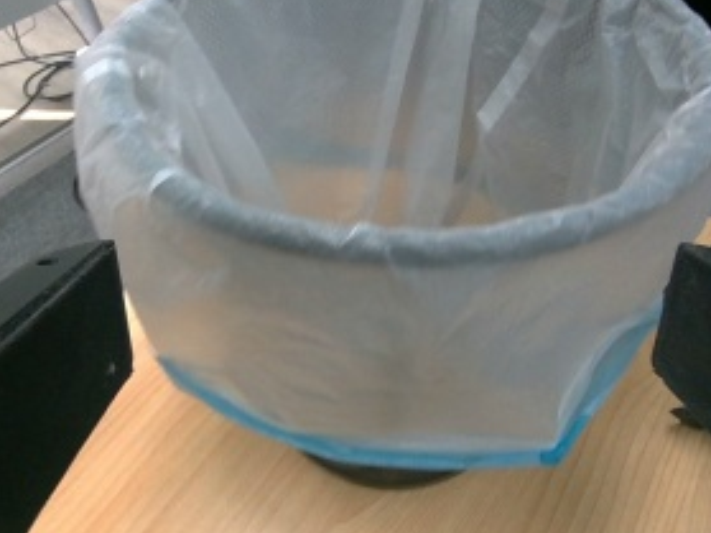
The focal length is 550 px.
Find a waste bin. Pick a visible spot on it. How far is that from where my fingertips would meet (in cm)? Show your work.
Where the fingertips would meet: at (407, 302), depth ≈ 11.2 cm
Waste bin: at (403, 151), depth ≈ 36.5 cm
Ahead = object depth − fingertip depth = 36.5 − 11.2 = 25.3 cm
Right of the fingertips ≈ 2.2 cm
Down from the fingertips ≈ -8.4 cm
Total distance = √(ahead² + right² + down²) = √(25.3² + 2.2² + (-8.4)²) = 26.7 cm
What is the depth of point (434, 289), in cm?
15.0
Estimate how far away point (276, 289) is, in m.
0.164
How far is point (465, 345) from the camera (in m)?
0.175
